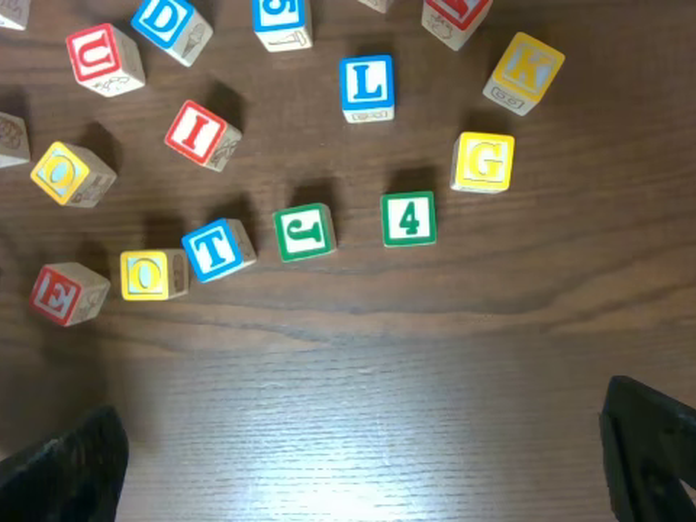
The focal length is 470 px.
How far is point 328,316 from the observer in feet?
1.012

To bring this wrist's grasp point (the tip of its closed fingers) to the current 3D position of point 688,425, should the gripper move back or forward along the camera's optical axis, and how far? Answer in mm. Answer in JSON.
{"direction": "back", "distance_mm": 24}

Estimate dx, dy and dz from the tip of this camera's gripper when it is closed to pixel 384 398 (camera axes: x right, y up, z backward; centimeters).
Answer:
(2.4, -5.5, -21.3)

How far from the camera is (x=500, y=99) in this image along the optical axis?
28.1 cm

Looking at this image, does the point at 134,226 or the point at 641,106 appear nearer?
the point at 641,106

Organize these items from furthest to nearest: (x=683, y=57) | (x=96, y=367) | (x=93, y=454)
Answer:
(x=96, y=367) > (x=683, y=57) > (x=93, y=454)

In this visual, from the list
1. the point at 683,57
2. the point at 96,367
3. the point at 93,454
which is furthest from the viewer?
the point at 96,367

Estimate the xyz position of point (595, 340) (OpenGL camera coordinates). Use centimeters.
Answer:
(15.5, -5.0, -29.3)

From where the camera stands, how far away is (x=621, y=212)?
11.33 inches

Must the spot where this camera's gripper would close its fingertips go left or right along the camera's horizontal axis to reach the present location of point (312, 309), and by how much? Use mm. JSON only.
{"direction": "left", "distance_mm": 23}

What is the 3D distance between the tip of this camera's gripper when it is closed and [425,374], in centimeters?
21.9

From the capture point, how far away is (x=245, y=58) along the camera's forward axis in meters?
0.305

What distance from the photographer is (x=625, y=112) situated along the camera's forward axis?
285mm

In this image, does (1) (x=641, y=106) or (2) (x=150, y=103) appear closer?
(1) (x=641, y=106)

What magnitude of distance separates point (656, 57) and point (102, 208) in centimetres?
36.7

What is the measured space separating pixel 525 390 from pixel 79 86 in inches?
14.09

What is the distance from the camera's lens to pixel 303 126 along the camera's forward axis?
30.3 centimetres

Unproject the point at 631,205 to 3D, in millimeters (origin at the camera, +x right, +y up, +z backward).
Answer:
(175, 34, -287)

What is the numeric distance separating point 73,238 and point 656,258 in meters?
0.381

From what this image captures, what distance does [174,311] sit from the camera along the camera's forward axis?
1.044 feet

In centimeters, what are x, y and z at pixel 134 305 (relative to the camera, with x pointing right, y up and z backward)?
(-14.6, -3.0, -32.1)

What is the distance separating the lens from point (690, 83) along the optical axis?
0.280 m

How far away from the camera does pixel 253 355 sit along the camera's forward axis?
1.032 feet

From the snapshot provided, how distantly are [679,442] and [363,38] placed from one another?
0.285 m

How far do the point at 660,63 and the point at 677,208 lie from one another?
0.089 meters

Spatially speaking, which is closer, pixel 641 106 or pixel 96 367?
pixel 641 106

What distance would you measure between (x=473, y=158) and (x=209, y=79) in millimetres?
178
